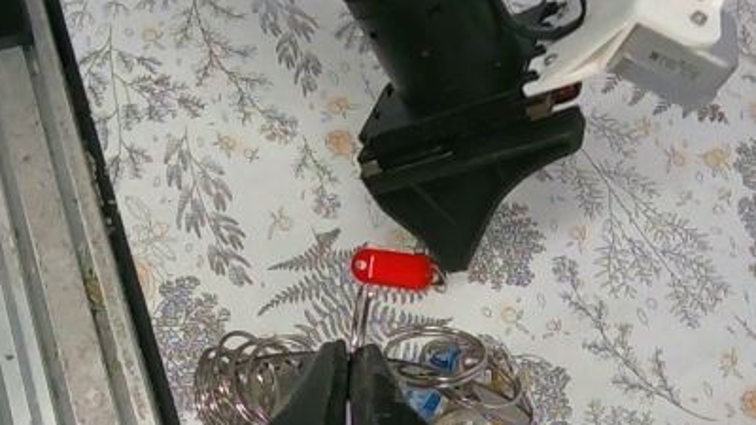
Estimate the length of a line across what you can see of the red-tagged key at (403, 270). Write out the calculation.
True span ≈ 5.1 cm
Edge pixels: (352, 264), (438, 274)
Apparent span = √((438 − 352)² + (274 − 264)²) = 87 px
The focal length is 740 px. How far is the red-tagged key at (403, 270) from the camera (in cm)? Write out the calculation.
Distance from the camera = focal length × true span ÷ apparent span = 740 × 5.1 ÷ 87 = 43.4 cm
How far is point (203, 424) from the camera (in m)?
0.396
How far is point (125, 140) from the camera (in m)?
0.451
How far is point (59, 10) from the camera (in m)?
0.487
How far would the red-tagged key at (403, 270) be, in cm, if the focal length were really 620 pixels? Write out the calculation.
Distance from the camera = focal length × true span ÷ apparent span = 620 × 5.1 ÷ 87 = 36.3 cm
